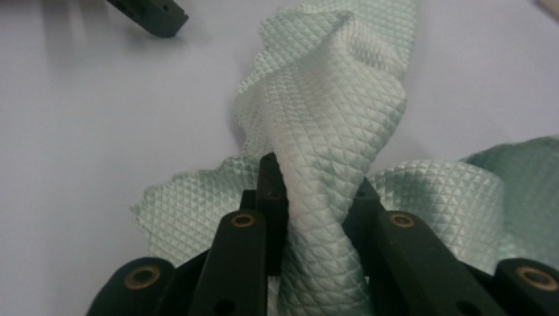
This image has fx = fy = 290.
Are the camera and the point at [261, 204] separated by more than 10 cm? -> no
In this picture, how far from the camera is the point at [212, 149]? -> around 12.8 cm
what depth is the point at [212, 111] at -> around 13.7 cm
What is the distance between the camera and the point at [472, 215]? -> around 8.5 cm
